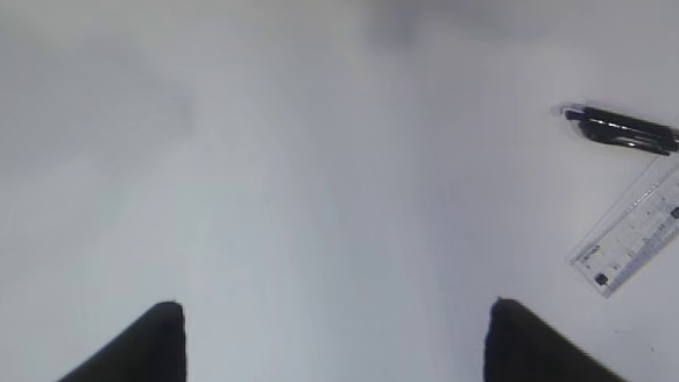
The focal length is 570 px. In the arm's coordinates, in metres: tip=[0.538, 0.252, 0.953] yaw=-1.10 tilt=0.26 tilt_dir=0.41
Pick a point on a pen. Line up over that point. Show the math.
Pen: at (621, 129)
Where the gripper would land: (325, 215)
Gap right in the picture ≈ 0.149 m
Gap up in the picture ≈ 0.045 m
Picture right, in the arm's axes = (cos(yaw), sin(yaw)) = (cos(-1.10), sin(-1.10)) = (0.454, -0.891)
Picture up, in the arm's axes = (-sin(yaw), cos(yaw)) = (0.891, 0.454)
Move = gap right × picture right + gap up × picture up = 0.149 × (0.454, -0.891) + 0.045 × (0.891, 0.454) = (0.108, -0.112) m
New position = tip + move = (0.538, 0.252) + (0.108, -0.112) = (0.646, 0.140) m
Distance to move = √(0.108² + (-0.112)²) = 0.156 m
Lined up already (within 0.02 m)? 0.156 ≥ 0.02, so no
